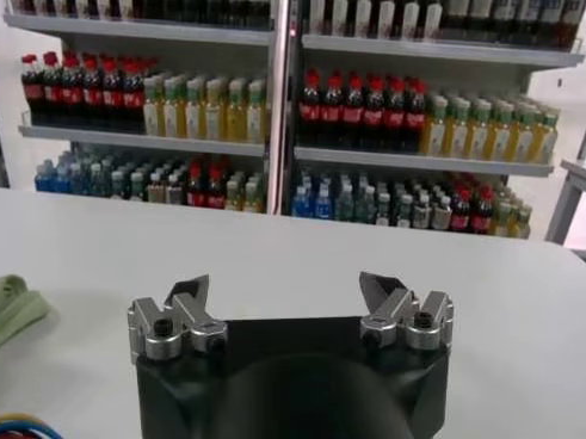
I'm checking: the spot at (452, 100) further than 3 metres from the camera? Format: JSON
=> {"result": false}
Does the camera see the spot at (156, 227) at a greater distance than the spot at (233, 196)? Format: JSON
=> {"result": false}
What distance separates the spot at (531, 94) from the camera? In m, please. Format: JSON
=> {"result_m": 1.51}
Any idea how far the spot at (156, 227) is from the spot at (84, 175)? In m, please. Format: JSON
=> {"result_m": 1.10}
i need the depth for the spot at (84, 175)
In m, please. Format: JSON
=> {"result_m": 1.45}
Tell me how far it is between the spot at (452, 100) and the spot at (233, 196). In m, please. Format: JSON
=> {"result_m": 0.82}
